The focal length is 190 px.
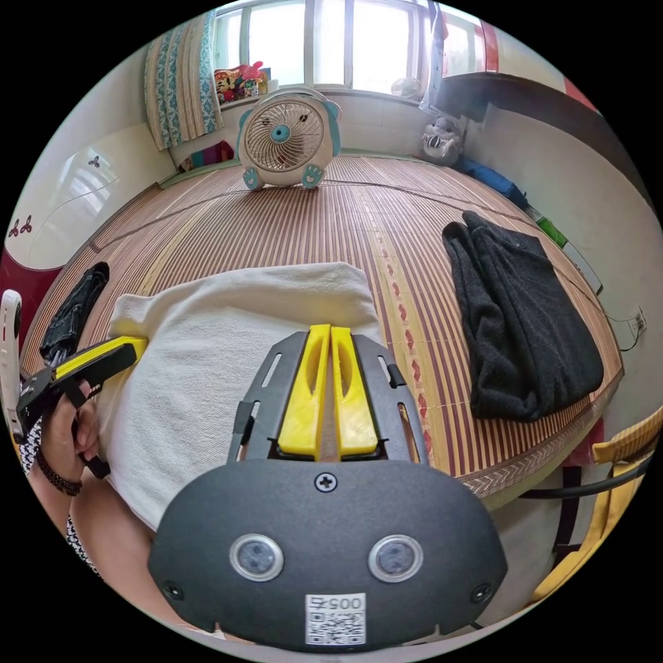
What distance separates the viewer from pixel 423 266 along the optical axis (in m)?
0.255

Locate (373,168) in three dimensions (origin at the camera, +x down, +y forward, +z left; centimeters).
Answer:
(-66.7, 60.2, -16.5)

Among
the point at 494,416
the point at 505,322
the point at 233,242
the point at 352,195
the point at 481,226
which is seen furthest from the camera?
the point at 352,195

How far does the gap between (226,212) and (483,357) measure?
549mm

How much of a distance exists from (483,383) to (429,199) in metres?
0.500

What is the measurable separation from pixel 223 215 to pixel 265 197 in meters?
0.118

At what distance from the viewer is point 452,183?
58.6 centimetres

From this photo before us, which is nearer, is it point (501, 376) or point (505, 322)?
point (501, 376)

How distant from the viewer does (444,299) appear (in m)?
0.225

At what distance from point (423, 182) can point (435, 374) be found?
716 mm

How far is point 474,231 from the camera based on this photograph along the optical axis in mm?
234

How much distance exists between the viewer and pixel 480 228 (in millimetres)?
223

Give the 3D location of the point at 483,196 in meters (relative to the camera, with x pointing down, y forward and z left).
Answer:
(-0.588, 0.544, -0.644)

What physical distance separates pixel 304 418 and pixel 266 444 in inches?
0.66

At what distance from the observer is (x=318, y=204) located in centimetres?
36.5

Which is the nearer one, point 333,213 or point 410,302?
point 410,302

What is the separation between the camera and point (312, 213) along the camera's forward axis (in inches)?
13.52

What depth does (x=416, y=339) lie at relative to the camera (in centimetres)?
20.0

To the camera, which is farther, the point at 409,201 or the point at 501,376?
the point at 409,201

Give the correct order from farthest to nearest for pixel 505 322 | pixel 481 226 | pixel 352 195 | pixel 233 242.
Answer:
pixel 352 195, pixel 233 242, pixel 481 226, pixel 505 322

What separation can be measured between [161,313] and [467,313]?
1.217 feet

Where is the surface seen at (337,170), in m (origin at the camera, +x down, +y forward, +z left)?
(-0.609, 0.567, -0.016)

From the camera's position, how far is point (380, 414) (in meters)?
0.070
